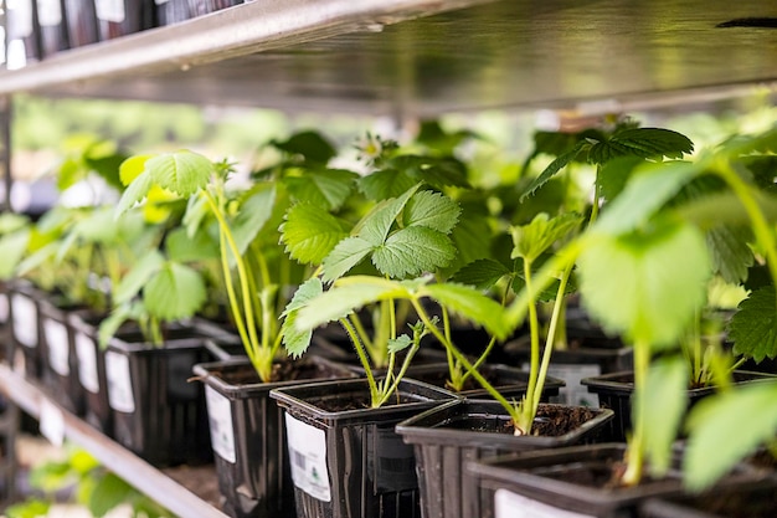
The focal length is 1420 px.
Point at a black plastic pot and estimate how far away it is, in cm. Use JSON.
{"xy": [159, 396], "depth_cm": 99.9}
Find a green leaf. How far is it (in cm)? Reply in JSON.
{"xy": [646, 281], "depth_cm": 53.7}
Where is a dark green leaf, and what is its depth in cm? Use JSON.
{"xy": [413, 252], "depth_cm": 71.0}
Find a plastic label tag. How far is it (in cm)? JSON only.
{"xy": [308, 458], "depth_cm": 74.7}
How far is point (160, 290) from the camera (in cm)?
95.6
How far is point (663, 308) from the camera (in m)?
0.533
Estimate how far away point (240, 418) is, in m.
0.830
